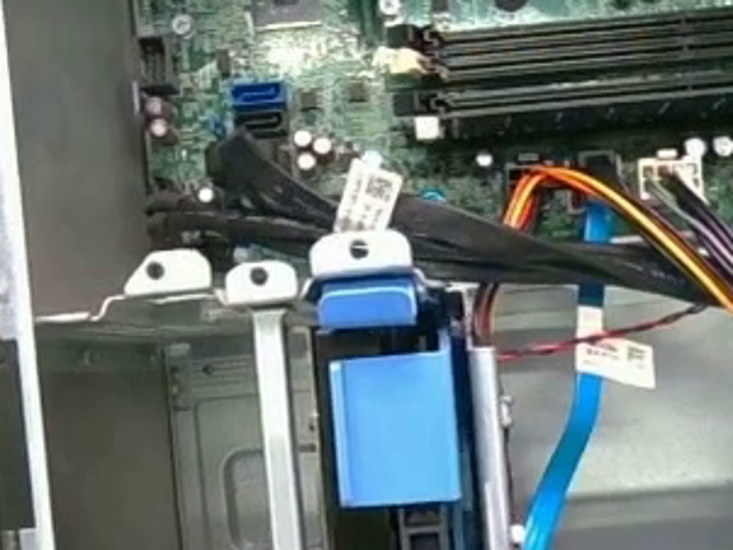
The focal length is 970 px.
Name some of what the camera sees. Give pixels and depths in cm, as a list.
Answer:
- disk (390, 429): 16.8 cm
- grey cage (196, 524): 32.1 cm

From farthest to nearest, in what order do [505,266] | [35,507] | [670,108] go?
[670,108]
[505,266]
[35,507]

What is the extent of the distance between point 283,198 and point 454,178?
76 millimetres

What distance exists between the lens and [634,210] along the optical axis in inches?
10.22

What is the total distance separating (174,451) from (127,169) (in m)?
0.094

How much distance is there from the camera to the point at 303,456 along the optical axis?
0.176 metres

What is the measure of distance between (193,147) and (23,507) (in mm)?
176

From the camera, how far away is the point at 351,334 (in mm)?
173

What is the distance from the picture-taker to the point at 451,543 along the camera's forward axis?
172mm

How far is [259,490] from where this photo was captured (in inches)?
12.62

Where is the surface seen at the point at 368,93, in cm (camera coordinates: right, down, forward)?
(0.1, -5.7, 31.6)

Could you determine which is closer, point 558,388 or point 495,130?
point 495,130

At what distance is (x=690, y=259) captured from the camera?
251 mm

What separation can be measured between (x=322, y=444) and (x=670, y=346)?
18.3 cm

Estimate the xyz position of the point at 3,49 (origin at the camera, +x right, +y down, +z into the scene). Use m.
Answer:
(-0.060, -0.037, 0.169)

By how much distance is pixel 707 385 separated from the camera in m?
0.317

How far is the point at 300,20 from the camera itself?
321 millimetres
